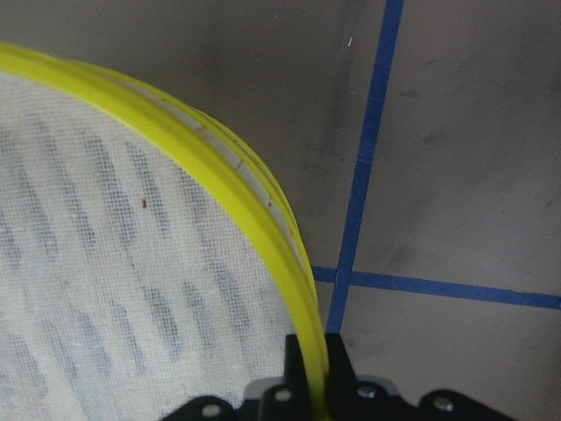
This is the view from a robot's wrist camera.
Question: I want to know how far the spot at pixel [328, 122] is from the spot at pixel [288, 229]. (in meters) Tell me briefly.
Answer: Around 0.119m.

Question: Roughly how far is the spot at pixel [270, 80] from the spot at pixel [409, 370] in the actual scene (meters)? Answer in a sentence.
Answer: My estimate is 0.218m.

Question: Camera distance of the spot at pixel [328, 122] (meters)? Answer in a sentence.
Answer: I'd estimate 0.242m.

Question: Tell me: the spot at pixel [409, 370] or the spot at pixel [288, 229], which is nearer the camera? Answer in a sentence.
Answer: The spot at pixel [288, 229] sits closer.

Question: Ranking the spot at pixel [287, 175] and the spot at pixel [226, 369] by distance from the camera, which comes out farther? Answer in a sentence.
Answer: The more distant is the spot at pixel [287, 175].

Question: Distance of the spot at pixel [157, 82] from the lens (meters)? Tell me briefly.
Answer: Around 0.233m.

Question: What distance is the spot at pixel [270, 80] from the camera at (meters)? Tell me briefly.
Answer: 0.236m.

